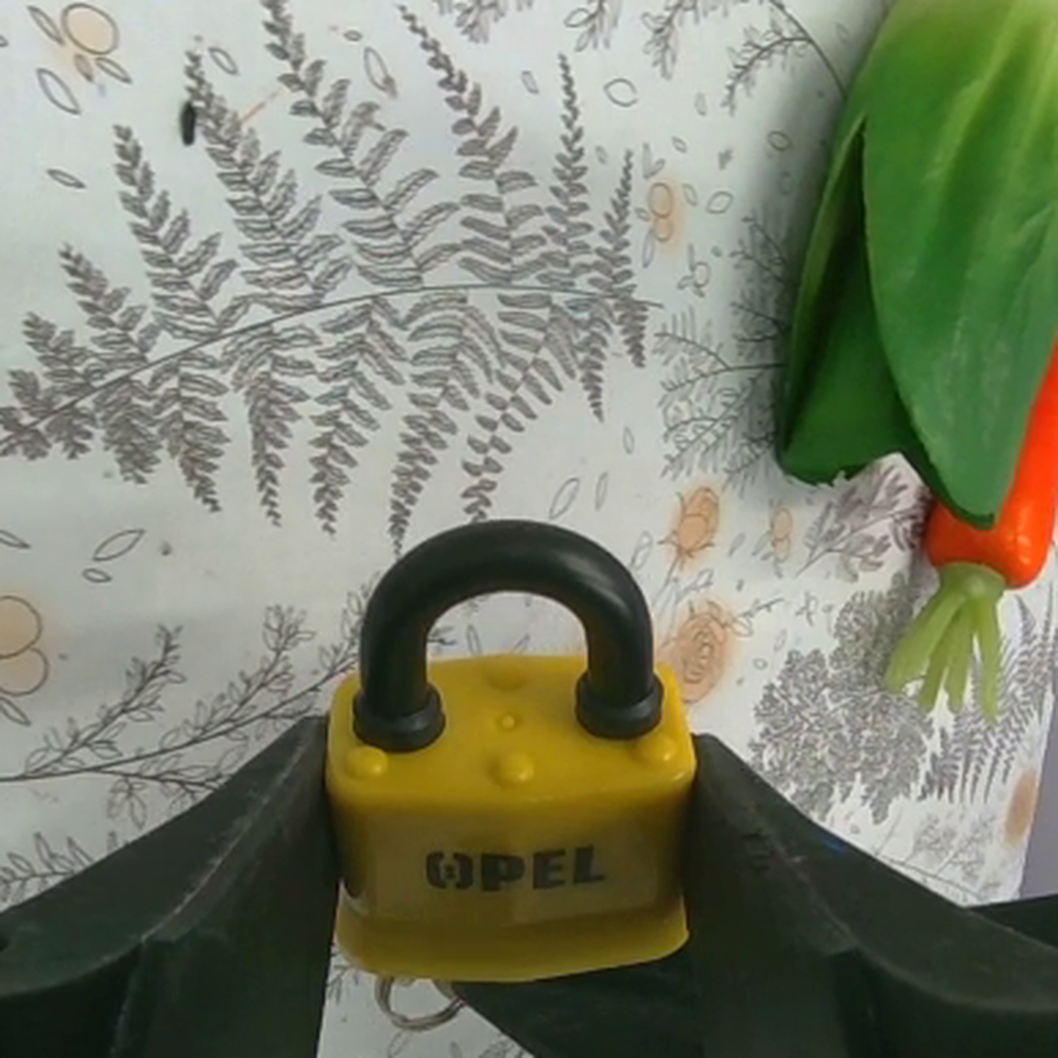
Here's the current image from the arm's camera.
Asked which side of the toy carrot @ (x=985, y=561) the padlock is on, which answer would be a lie, right or left?
Right.
Suppose someone insists the toy carrot is not closer to the camera than the padlock. Are they wrong or right?
Right.
A curtain is raised over the photo from its bottom edge. Which of the toy carrot or the padlock gets covered first?
The padlock.
Which of the toy carrot or the padlock leaves more empty space between itself and the top of the image?
The padlock.
Suppose a sound pulse were emitted from the camera. Which would it hit sooner, the padlock or the toy carrot?
The padlock.
Suppose the toy carrot moved straight down the image without any sideways drift. Would it end up in the left half of the frame?
No.
